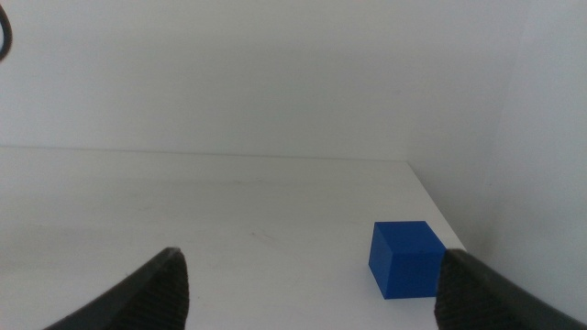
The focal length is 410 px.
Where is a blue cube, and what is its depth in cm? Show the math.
Location: (408, 248)
Edge pixels: (406, 222), (408, 297)
Apparent size = sqrt((408 - 406)**2 + (297 - 222)**2) = 75 px
Actual size ~ 6.8 cm
Distance from the camera = focal length * actual size / apparent size = 410 * 6.8 / 75 = 37.2 cm
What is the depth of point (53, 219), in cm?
46.9
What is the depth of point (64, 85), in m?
0.62
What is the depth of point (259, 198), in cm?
54.3
